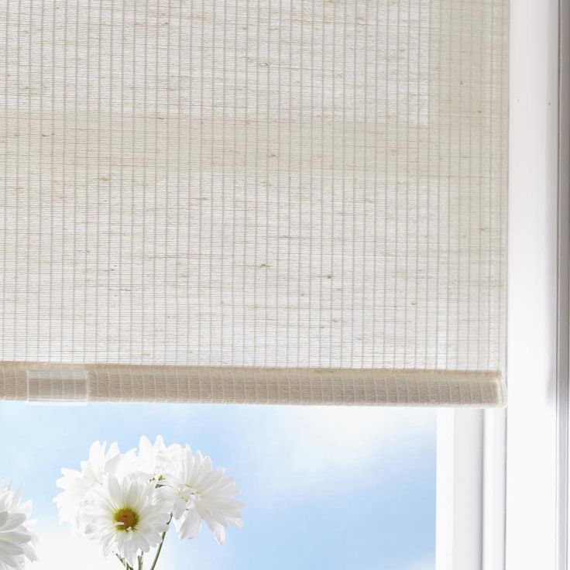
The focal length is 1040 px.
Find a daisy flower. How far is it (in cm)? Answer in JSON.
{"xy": [201, 496], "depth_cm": 71.3}
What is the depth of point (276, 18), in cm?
74.9
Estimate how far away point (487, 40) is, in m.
0.76
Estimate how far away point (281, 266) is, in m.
0.75
